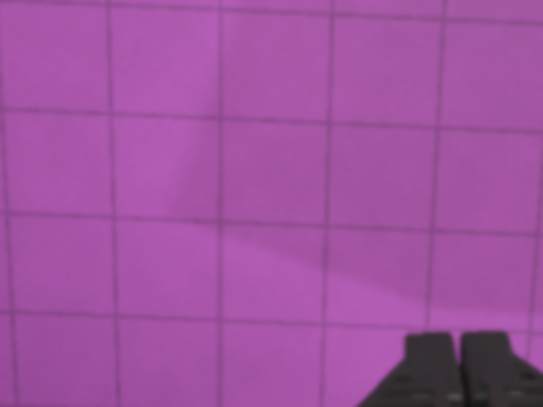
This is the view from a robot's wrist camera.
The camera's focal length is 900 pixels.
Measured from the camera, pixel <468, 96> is 182 millimeters away.
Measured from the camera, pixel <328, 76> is 185 millimeters away.
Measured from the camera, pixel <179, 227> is 200 millimeters away.
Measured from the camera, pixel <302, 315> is 202 millimeters away.
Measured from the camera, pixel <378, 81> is 184 millimeters away.
